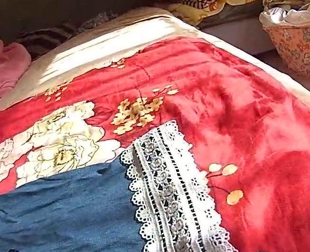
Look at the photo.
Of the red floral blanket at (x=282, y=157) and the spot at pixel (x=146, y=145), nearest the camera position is the red floral blanket at (x=282, y=157).
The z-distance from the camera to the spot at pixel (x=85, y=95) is 61.2 centimeters.
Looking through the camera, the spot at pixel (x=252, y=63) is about 51.1 centimeters away.
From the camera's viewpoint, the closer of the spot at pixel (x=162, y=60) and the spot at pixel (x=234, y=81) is the spot at pixel (x=234, y=81).
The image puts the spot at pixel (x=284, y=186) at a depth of 23.7 centimeters.
